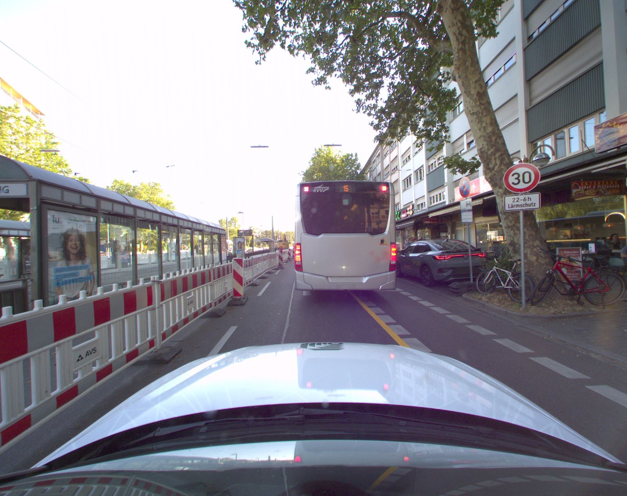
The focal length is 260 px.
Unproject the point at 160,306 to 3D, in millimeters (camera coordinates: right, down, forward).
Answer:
(-2134, 808, 3743)

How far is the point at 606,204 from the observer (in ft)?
41.7

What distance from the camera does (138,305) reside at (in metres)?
3.33

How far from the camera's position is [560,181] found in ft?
30.9

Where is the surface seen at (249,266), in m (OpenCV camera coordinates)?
(-2.33, 0.64, 9.70)

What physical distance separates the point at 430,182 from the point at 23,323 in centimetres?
2381

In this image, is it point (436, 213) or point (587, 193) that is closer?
point (587, 193)

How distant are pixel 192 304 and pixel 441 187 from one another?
20.5 m

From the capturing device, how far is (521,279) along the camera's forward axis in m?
5.84

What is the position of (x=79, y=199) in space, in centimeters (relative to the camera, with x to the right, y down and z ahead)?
(-482, -99, 550)

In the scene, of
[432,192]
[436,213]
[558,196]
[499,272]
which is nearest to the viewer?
[499,272]

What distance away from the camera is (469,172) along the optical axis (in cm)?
691

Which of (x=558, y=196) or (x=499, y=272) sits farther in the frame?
(x=558, y=196)

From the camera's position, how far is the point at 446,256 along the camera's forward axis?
8016 millimetres

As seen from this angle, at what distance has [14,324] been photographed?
13.9 ft

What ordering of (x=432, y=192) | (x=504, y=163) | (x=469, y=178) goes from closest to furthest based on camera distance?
(x=504, y=163), (x=469, y=178), (x=432, y=192)

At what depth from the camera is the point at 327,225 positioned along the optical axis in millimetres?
6380

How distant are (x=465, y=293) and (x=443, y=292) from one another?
2.21 ft

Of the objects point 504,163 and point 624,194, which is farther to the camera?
point 624,194

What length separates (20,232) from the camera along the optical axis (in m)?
12.8

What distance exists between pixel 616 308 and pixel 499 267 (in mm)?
2014

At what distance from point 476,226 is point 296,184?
14.6m

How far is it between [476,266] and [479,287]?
3.94 ft
